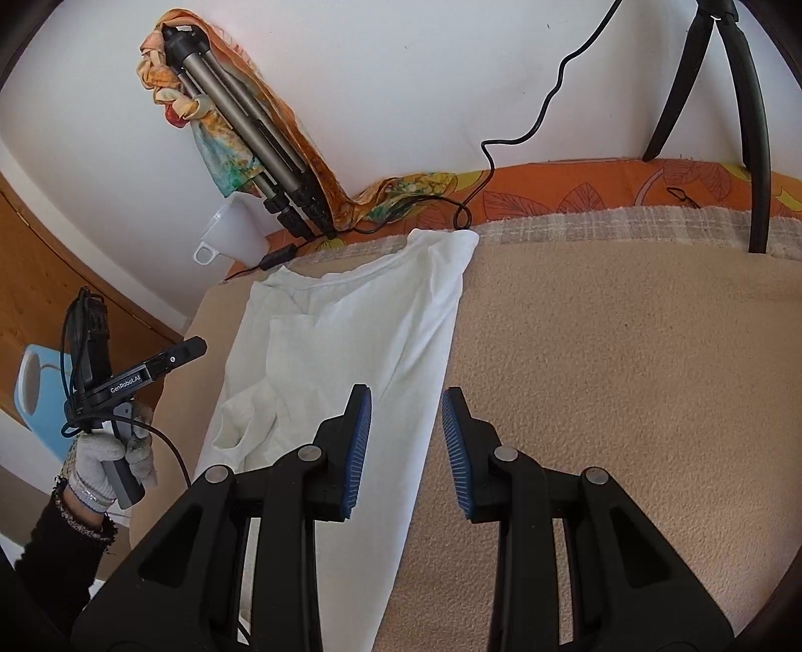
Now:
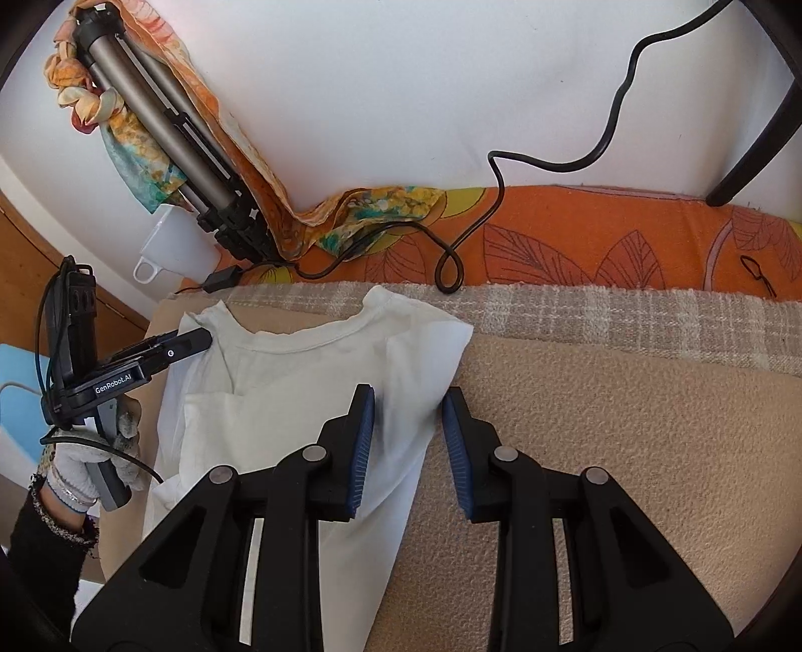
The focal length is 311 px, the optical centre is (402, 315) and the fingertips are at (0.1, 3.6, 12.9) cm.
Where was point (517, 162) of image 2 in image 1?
[499, 145]
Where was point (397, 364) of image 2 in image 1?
[435, 258]
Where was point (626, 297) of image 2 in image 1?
[575, 216]
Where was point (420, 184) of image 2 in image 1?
[438, 171]
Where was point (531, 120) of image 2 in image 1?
[505, 119]
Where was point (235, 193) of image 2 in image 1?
[303, 180]
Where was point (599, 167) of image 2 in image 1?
[558, 147]
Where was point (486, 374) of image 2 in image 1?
[489, 263]
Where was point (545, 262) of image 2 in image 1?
[523, 207]
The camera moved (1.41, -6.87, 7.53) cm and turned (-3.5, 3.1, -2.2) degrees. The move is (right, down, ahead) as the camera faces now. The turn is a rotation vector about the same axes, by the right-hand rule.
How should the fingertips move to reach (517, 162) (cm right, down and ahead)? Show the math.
In image 1: (499, 145)
Lens distortion: too large to triangulate
Depth ~ 16.6 cm
Right of the camera ~ 7.1 cm
Down from the camera ~ -9.4 cm
From the fingertips = (right, down, depth) - fingertips = (7.1, -9.4, 16.6) - (0.1, 3.6, 12.9) = (7.0, -13.0, 3.7) cm
Between the fingers? no
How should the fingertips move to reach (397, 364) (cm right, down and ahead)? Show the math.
In image 1: (435, 258)
Lens distortion: small
With the camera's turn undone = (435, 258) rotated by (3.5, -3.1, 2.2) degrees = (421, 239)
Parallax in y = 239 - 364 = -125 px
Pixels from centre = 239 - 315 = -76 px
Depth = (focal length * move down - pixels from centre * move ahead) / parallax = (311 * (-6.87) - (-76) * 7.53) / (-125) = (-2136.57 - (-572.28)) / (-125) = -1564.29 / (-125) = 12.5 cm
Right of the camera = (x - centre x) * depth / focal length = (397 - 402) * 12.5 / 311 = -0.2 cm
Down from the camera = (y - centre y) * depth / focal length = (364 - 315) * 12.5 / 311 = 2.0 cm
From the fingertips = (right, down, depth) - fingertips = (-0.2, 2.0, 12.5) - (0.1, 3.6, 12.9) = (-0.3, -1.6, -0.4) cm
Between the fingers? maybe
